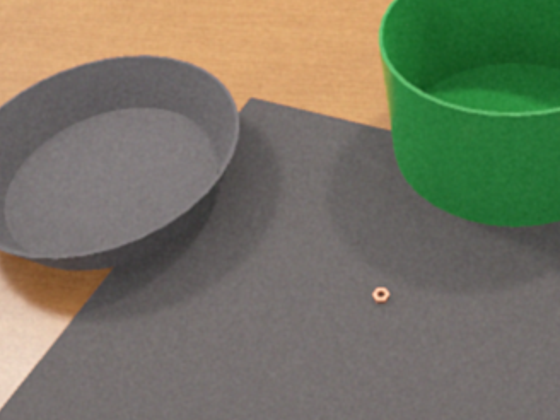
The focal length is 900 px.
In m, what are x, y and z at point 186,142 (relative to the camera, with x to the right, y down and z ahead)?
(-0.082, -0.060, 0.796)

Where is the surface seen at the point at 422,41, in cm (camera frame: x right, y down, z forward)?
(12.1, -14.2, 75.4)

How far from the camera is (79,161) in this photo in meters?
0.803

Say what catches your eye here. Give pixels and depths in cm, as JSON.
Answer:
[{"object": "pot", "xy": [542, 62], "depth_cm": 78.4}, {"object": "pan", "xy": [75, 166], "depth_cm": 79.9}]

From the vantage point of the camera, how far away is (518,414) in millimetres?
572

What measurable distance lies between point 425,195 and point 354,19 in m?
0.259

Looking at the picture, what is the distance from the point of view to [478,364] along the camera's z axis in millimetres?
601

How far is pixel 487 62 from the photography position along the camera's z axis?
796 millimetres

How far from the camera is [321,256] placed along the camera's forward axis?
0.687m

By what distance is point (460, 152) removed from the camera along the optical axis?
24.98 inches

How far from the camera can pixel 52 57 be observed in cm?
92.9

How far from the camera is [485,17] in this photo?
763mm

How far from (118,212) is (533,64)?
38.4 centimetres
